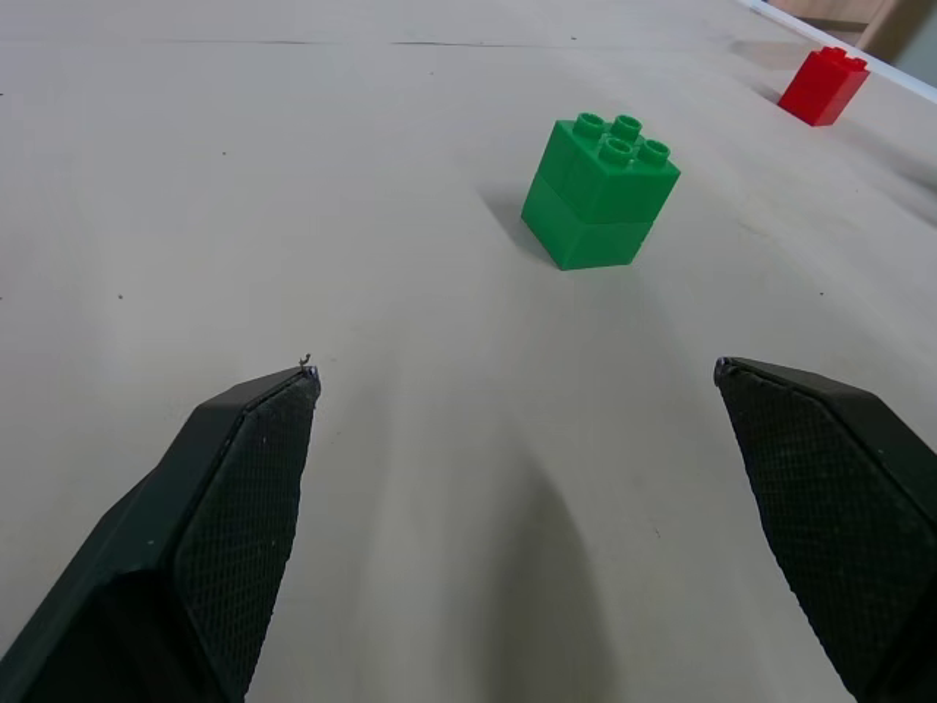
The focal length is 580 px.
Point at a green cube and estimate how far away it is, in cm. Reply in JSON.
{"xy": [600, 192], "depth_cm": 17.3}
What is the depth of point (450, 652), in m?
0.101
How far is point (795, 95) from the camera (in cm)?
38.5
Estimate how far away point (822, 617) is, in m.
0.072
